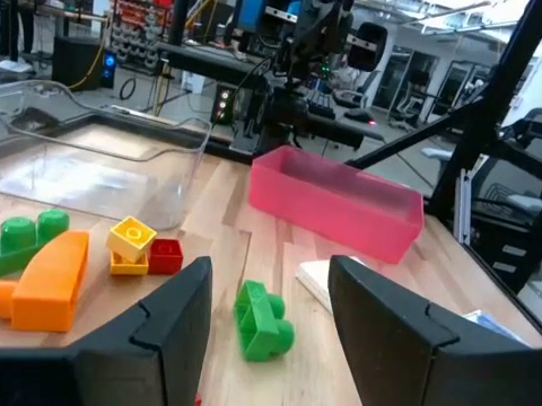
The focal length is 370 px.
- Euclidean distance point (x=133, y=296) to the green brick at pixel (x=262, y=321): 116 mm
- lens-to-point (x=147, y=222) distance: 420 mm
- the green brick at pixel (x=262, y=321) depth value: 283 mm
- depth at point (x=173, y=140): 692 mm
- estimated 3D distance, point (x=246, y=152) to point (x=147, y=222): 359 mm
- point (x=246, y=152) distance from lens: 742 mm
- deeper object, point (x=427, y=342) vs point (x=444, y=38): point (x=444, y=38)
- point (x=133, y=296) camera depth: 309 mm
